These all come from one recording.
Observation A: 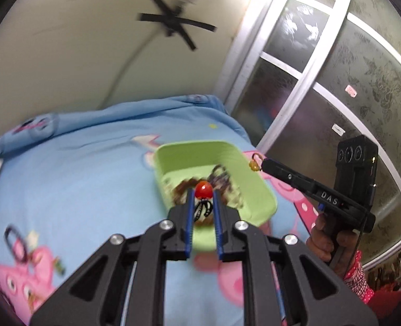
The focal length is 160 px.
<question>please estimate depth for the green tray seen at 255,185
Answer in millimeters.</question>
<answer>283 millimeters.</answer>
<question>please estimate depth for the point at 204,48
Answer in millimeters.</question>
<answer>387 millimeters.</answer>
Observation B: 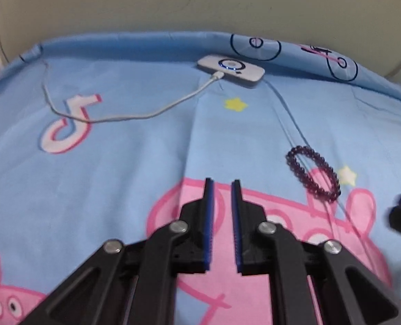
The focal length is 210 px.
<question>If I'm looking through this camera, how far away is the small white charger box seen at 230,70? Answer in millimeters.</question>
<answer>280 millimeters.</answer>
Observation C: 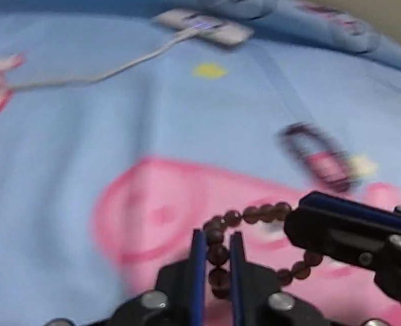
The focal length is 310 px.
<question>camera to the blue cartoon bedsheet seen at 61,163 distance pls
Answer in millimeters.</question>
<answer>175 millimeters.</answer>
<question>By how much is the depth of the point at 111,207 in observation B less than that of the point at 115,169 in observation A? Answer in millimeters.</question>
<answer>91 millimeters.</answer>
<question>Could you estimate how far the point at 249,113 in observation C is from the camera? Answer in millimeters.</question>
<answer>239 millimeters.</answer>
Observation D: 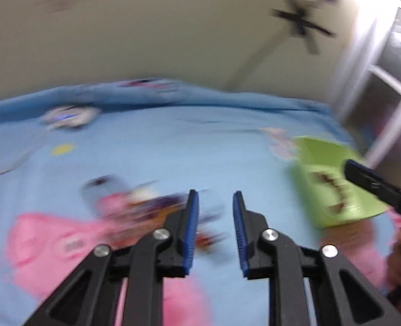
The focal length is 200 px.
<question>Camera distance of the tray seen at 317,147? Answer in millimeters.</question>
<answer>322 millimeters.</answer>
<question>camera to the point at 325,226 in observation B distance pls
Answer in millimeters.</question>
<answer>158 millimeters.</answer>
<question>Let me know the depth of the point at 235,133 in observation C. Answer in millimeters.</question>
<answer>221 millimeters.</answer>
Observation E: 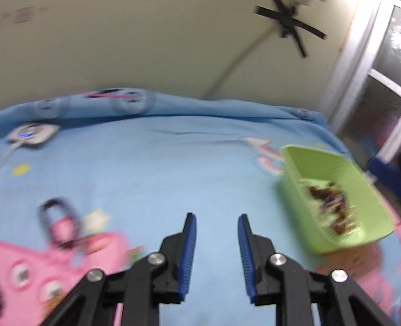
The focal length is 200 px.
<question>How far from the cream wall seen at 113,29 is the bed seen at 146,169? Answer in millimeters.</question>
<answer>235 millimeters.</answer>
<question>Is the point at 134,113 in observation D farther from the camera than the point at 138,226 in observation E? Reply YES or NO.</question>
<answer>YES.</answer>
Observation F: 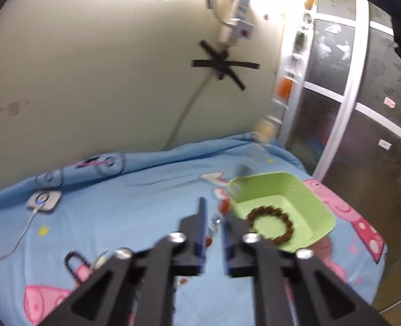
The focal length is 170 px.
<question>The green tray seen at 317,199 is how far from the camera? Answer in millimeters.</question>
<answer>283 millimeters.</answer>
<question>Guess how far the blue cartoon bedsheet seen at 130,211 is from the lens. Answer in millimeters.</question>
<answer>299 millimeters.</answer>
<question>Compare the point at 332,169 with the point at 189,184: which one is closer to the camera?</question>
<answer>The point at 189,184.</answer>
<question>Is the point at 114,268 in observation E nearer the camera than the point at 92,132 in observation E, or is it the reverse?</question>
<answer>The point at 114,268 in observation E.</answer>
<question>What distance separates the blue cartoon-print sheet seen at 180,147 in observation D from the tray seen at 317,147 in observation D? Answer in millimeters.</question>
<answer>251 millimeters.</answer>
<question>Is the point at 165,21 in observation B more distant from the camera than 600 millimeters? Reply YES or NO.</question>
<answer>NO.</answer>
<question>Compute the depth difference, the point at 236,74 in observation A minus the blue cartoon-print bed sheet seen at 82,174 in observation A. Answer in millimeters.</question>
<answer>283 millimeters.</answer>
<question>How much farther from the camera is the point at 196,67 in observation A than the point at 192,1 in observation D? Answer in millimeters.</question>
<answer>166 millimeters.</answer>
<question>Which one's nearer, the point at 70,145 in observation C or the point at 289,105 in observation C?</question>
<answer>The point at 70,145 in observation C.</answer>
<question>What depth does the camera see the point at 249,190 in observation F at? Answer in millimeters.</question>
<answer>337 millimeters.</answer>
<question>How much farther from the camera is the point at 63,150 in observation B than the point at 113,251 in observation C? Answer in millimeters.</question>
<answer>48 millimeters.</answer>
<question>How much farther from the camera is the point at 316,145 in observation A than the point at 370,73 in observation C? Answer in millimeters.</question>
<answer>55 millimeters.</answer>
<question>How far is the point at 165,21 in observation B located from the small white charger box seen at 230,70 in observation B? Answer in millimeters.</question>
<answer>137 millimeters.</answer>
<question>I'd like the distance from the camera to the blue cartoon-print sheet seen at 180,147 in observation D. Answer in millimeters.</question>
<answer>312 millimeters.</answer>
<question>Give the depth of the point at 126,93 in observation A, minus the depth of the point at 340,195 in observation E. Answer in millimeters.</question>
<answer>64 millimeters.</answer>
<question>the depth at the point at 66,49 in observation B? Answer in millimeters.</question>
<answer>297 millimeters.</answer>
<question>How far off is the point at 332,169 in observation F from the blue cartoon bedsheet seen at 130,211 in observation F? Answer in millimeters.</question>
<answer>586 millimeters.</answer>
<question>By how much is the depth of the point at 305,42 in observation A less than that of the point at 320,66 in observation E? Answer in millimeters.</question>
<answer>148 millimeters.</answer>
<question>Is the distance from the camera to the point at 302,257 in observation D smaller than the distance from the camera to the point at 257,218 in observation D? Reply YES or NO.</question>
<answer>YES.</answer>
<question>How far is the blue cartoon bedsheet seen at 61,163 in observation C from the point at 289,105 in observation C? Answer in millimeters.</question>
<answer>188 millimeters.</answer>
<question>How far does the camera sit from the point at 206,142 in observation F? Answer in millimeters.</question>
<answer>463 millimeters.</answer>
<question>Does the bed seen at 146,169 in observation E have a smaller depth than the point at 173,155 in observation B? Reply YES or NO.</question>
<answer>NO.</answer>
